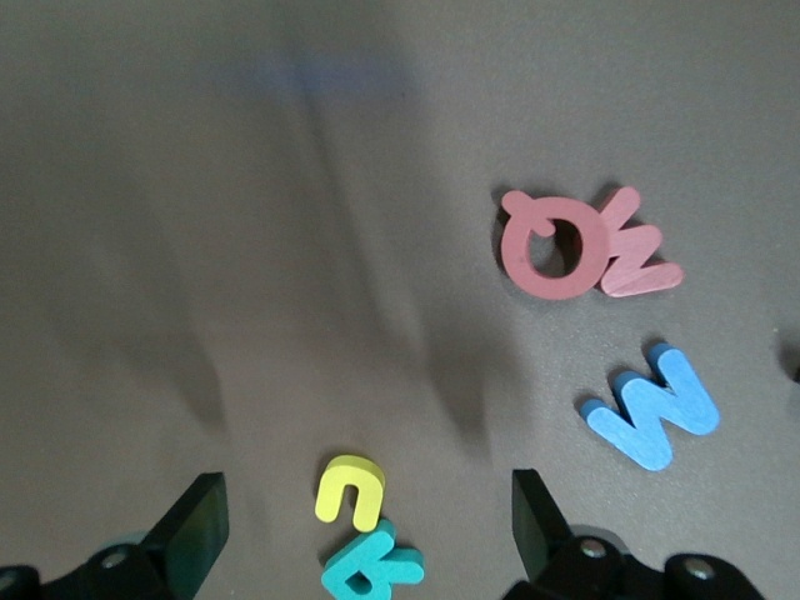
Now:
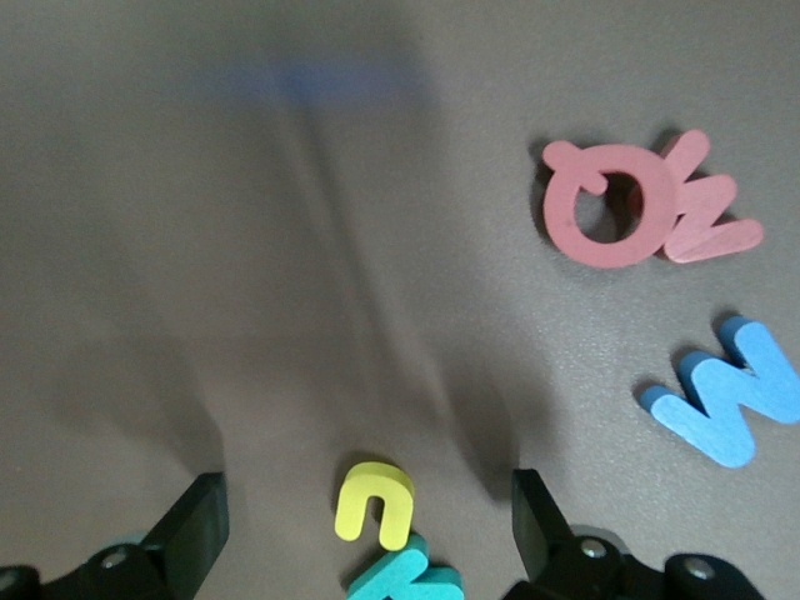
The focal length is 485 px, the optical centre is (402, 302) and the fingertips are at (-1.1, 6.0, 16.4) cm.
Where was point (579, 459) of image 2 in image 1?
[527, 459]
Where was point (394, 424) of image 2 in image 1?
[370, 423]
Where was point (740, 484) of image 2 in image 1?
[662, 485]
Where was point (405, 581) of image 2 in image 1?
[374, 559]
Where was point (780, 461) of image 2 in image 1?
[695, 467]
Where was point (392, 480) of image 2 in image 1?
[366, 471]
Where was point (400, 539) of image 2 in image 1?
[371, 522]
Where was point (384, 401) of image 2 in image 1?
[364, 402]
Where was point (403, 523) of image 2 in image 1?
[373, 508]
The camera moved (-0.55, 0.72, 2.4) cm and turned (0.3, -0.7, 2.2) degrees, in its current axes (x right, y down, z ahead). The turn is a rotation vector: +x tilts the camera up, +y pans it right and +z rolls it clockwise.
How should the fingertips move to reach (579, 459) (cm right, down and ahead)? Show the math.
In image 1: (527, 459)
Lens distortion: small
Without the rotation = (527, 459) rotated by (-0.3, 0.7, -2.2) degrees = (540, 457)
Parallax in x = 540 - 579 = -39 px
Pixels from centre = 540 - 402 = 138 px
Depth = (focal length * move right - pixels from centre * move ahead) / parallax = (485 * (-0.55) - 138 * 2.4) / (-39) = (-266.75 - 331.2) / (-39) = -597.95 / (-39) = 15.3 cm
Right of the camera = (x - centre x) * depth / focal length = (579 - 402) * 15.3 / 485 = 5.6 cm
Down from the camera = (y - centre y) * depth / focal length = (459 - 302) * 15.3 / 485 = 5.0 cm
From the fingertips = (right, down, depth) - fingertips = (5.6, 5.0, 15.3) - (-1.1, 6.0, 16.4) = (6.7, -1.0, -1.1) cm
Would closing now pinch that exact spot? no
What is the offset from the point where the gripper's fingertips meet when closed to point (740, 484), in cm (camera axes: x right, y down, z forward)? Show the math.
In image 1: (662, 485)
Lens distortion: small
Without the rotation = (662, 485) rotated by (-0.3, 0.7, -2.2) degrees = (677, 479)
Parallax in x = 677 - 740 = -63 px
Pixels from centre = 677 - 402 = 275 px
Depth = (focal length * move right - pixels from centre * move ahead) / parallax = (485 * (-0.55) - 275 * 2.4) / (-63) = (-266.75 - 660) / (-63) = -926.75 / (-63) = 14.7 cm
Right of the camera ≈ 10.4 cm
Down from the camera ≈ 5.6 cm
From the fingertips = (right, down, depth) - fingertips = (10.4, 5.6, 14.7) - (-1.1, 6.0, 16.4) = (11.5, -0.4, -1.7) cm
Would closing now pinch that exact spot? no
